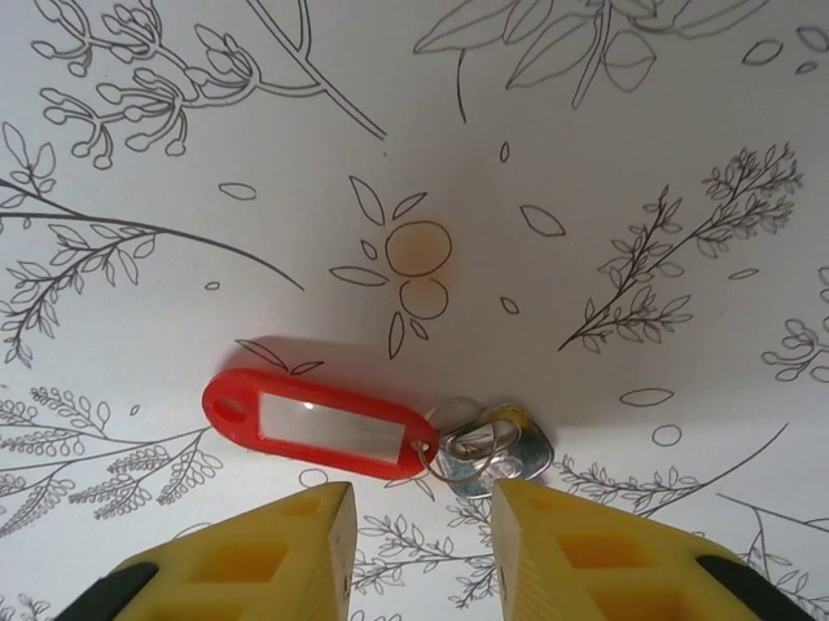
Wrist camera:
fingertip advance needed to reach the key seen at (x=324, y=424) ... 19mm.
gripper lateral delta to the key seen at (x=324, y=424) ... Left: 21mm.
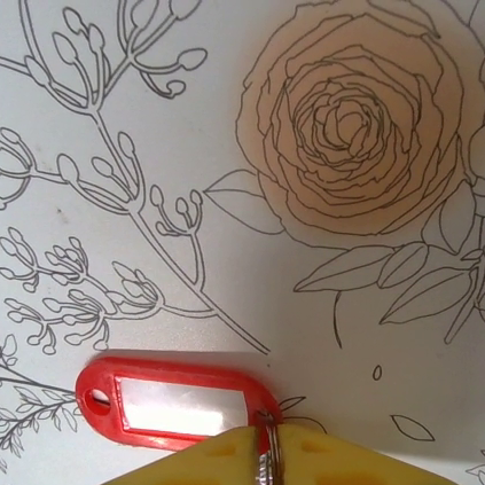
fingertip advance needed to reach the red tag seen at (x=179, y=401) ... 10mm.
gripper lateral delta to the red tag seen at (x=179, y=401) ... Left: 20mm.
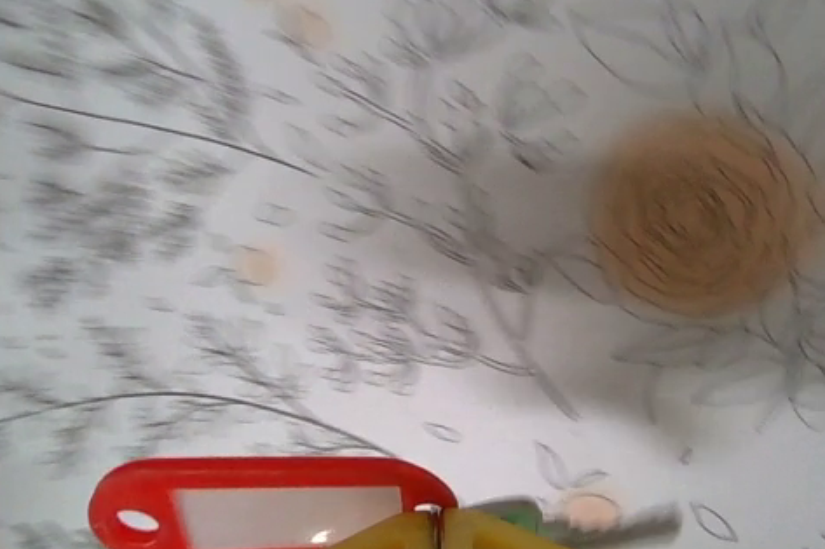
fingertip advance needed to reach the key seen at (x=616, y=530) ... 37mm.
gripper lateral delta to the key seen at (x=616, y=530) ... Right: 38mm.
